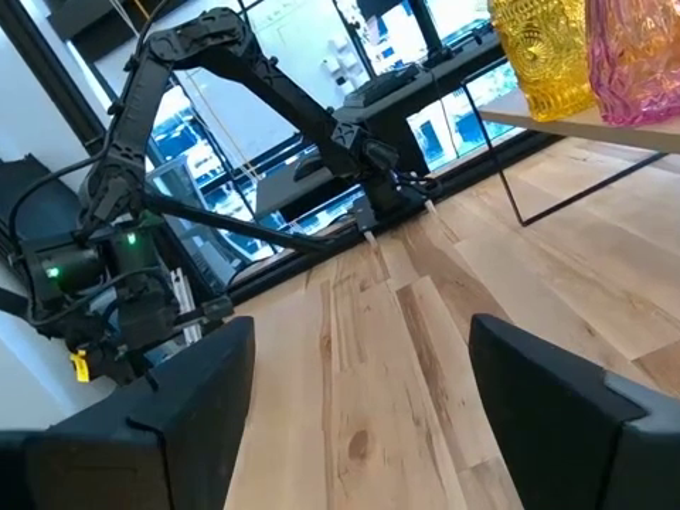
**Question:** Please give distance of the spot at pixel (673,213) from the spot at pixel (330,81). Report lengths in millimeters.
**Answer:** 3173

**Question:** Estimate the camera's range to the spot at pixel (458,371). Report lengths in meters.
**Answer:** 0.379

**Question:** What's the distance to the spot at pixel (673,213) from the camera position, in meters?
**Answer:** 0.423

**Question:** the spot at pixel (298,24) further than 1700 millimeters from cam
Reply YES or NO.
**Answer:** YES

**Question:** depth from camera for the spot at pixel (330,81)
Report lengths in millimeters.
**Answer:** 3330

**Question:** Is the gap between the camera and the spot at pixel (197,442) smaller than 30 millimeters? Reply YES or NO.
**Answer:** NO

